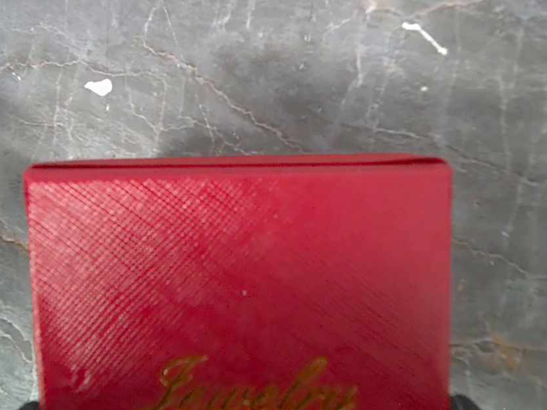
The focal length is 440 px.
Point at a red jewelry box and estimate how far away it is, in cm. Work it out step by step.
Position in the image: (241, 288)
Opposite edges: (38, 359), (448, 359)
Size in the image = 448 − 38 = 410 px
Real size ≈ 8.0 cm
Depth = focal length × real size ÷ size in the image = 440 × 8.0 ÷ 410 = 8.6 cm
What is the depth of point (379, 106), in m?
0.139
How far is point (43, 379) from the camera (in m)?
0.085
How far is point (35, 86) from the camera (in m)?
0.177
